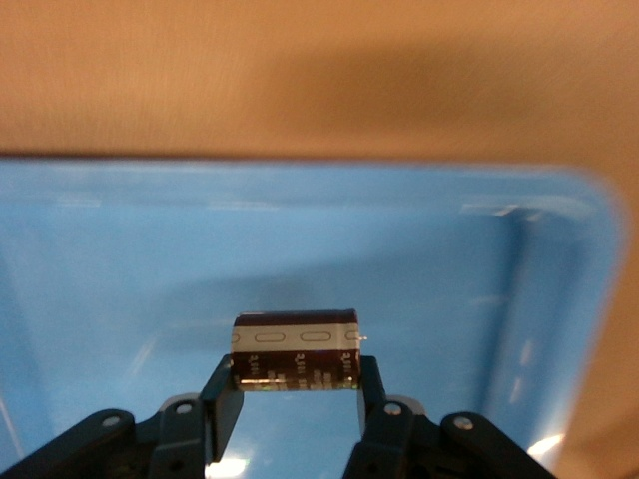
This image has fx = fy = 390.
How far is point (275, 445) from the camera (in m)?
0.238
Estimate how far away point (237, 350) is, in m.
0.143
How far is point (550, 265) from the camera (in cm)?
17.7
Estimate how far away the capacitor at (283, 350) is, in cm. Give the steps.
Real size ~ 4.7 cm
Edges: (230, 352), (359, 349)
Size in pixels = sqrt((359 - 230)**2 + (352 - 349)**2) = 129 px
Depth = focal length * real size / size in pixels = 390 * 4.7 / 129 = 14.2 cm
